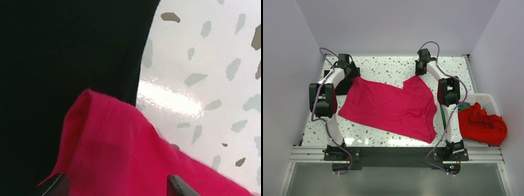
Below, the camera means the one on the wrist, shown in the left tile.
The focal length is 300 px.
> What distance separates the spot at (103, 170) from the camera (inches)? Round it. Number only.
7
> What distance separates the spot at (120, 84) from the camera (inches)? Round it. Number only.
7
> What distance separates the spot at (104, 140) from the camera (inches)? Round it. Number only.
7
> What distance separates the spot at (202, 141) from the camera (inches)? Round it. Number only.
9
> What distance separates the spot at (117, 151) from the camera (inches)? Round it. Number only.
7
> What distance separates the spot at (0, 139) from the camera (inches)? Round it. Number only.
7
